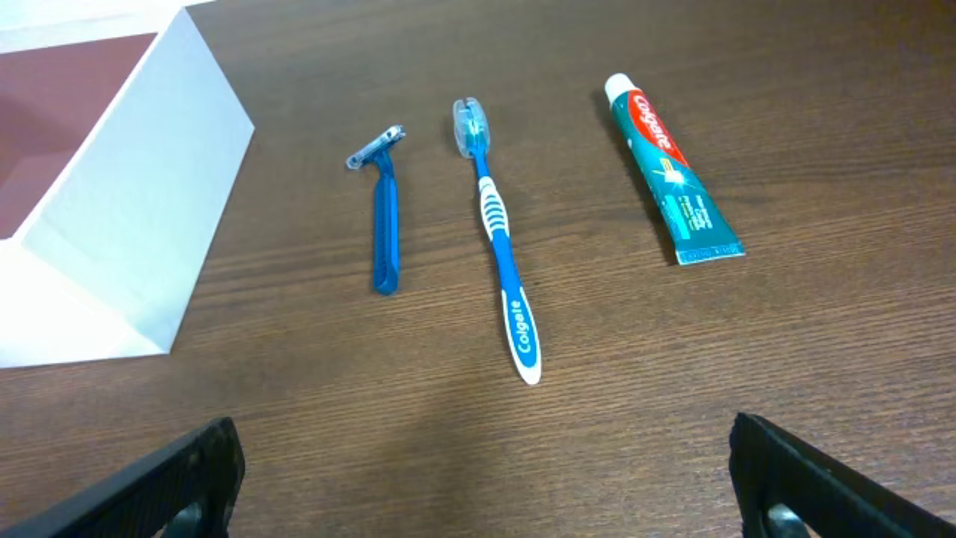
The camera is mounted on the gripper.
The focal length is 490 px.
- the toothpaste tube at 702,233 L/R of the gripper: right
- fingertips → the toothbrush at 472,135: 24.0 cm
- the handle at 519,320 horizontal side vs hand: right
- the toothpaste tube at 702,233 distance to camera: 24.4 cm
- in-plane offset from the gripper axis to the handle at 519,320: 2.1 cm right, 4.8 cm down
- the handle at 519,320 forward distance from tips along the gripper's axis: 12.8 cm
